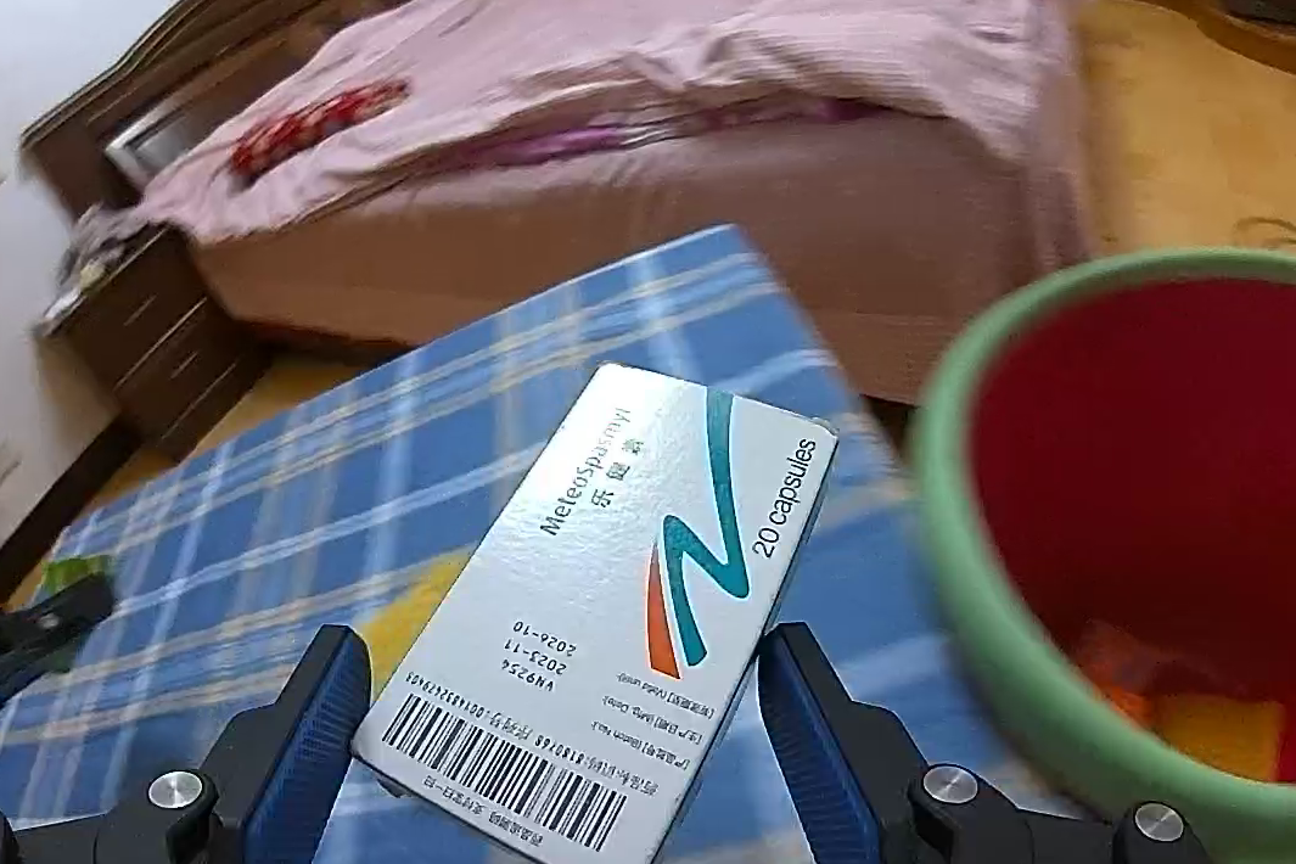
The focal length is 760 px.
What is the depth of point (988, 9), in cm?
71.4
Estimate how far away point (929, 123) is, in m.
0.62
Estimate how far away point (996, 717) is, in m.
0.17
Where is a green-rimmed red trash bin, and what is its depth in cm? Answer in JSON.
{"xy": [977, 585], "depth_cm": 17.5}
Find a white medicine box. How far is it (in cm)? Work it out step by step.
Pixel: (612, 622)
Edge pixels: (481, 542), (744, 676)
Size in the image = sqrt((744 - 481)^2 + (676 - 542)^2) = 295 px
Actual size: about 4.5 cm
Distance = focal length * actual size / size in the image = 760 * 4.5 / 295 = 11.6 cm
